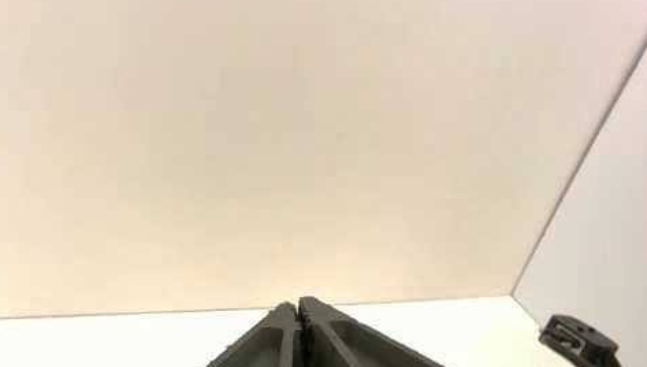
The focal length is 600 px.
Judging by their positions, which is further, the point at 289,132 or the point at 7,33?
the point at 289,132

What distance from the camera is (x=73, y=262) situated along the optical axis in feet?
2.122

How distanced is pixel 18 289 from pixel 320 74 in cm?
41.9

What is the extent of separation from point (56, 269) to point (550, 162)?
0.686 meters

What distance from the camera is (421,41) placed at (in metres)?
0.693

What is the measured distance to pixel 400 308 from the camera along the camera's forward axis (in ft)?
2.981

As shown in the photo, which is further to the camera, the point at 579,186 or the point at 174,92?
the point at 579,186

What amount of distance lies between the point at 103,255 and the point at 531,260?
686mm

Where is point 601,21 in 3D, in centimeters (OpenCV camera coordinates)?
(34.1, -20.0, 78.8)

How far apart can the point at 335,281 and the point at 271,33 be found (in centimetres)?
37.5

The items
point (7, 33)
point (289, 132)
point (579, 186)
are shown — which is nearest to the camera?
point (7, 33)

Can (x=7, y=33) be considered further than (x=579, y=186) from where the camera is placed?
No

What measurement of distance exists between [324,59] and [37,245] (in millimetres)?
374

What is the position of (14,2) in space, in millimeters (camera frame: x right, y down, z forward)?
(-268, -158, 496)

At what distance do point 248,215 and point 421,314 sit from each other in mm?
352

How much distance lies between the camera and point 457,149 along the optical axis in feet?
2.640

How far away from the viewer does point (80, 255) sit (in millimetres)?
646

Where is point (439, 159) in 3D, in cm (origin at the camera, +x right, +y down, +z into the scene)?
(14.9, -3.0, 79.9)

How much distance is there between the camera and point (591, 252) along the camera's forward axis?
90.8 centimetres

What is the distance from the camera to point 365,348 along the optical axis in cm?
10.5

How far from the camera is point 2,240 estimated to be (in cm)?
59.8

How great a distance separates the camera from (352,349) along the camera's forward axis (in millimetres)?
105

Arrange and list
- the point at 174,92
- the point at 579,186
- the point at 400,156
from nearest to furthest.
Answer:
1. the point at 174,92
2. the point at 400,156
3. the point at 579,186
